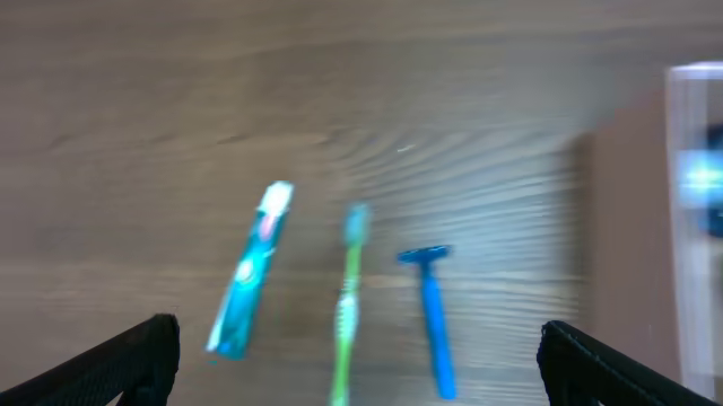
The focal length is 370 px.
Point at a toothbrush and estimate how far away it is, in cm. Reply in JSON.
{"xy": [351, 281], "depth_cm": 30.4}
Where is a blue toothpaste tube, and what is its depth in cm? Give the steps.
Position in the image: (250, 271)
Opposite edges: (223, 356), (282, 181)
Size in the image = sqrt((282 - 223)^2 + (356 - 181)^2) = 185 px
True size: about 15.3 cm
Distance = focal length * true size / size in the image = 370 * 15.3 / 185 = 30.6 cm
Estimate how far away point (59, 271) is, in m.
0.336
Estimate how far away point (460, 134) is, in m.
0.315
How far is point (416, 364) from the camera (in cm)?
28.8
